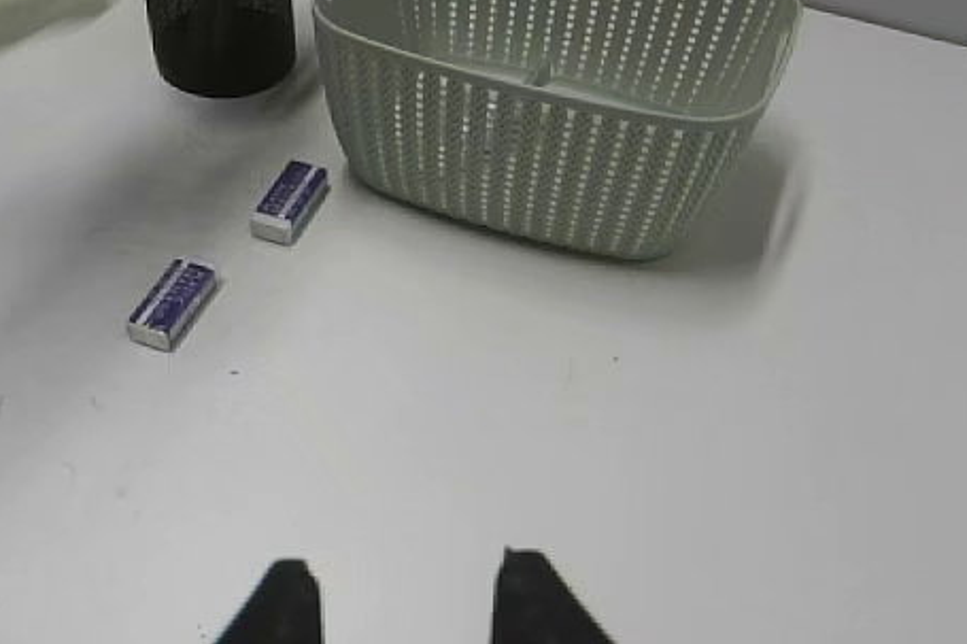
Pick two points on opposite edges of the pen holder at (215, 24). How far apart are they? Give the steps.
Physical size ≈ 7.4 cm
Edges: (149, 26), (291, 17)
Size in pixels = sqrt((291 - 149)^2 + (26 - 17)^2) = 142 px
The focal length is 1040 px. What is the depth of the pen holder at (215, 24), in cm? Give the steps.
Distance from the camera = focal length * physical size / size in pixels = 1040 * 7.4 / 142 = 54.2 cm
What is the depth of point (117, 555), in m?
0.386
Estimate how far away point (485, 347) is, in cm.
45.5
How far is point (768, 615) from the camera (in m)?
0.380
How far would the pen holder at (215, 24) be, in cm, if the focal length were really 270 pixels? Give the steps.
Distance from the camera = focal length * physical size / size in pixels = 270 * 7.4 / 142 = 14.1 cm
